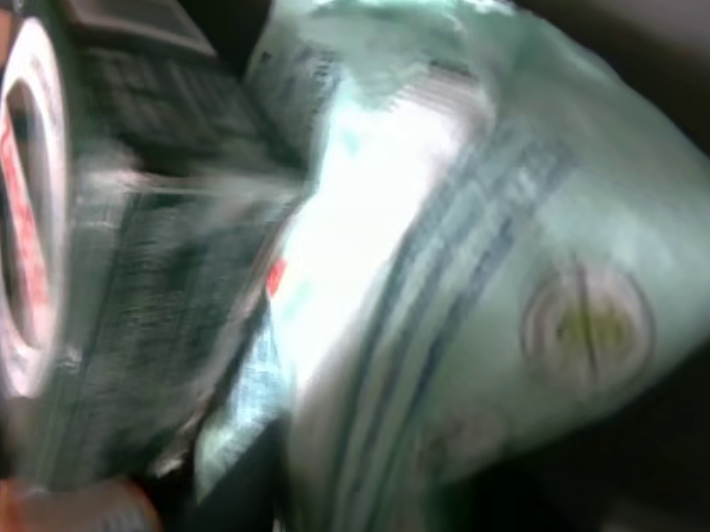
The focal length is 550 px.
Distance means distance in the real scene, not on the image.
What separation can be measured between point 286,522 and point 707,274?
63mm

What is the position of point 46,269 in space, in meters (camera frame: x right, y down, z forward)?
(-0.038, 0.000, 0.068)

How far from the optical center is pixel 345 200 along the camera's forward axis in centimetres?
6.4

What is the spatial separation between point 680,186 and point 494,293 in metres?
0.025

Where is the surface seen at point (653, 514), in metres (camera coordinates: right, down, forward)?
(0.047, 0.039, 0.085)

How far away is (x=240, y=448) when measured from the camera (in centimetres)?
8.3

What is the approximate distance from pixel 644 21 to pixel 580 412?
5.1 cm

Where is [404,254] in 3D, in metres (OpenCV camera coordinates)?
(0.006, -0.001, 0.062)

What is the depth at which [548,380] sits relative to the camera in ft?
0.217

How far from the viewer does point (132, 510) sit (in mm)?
109

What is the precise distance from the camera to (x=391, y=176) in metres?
0.062

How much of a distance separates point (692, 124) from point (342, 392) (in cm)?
5.8

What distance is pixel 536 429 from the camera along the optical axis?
69 mm

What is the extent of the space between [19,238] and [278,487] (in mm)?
51

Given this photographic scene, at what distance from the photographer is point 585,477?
88 mm

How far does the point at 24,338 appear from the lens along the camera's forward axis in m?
0.081

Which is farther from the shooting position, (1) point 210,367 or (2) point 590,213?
(1) point 210,367

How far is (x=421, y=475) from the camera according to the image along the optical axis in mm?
70
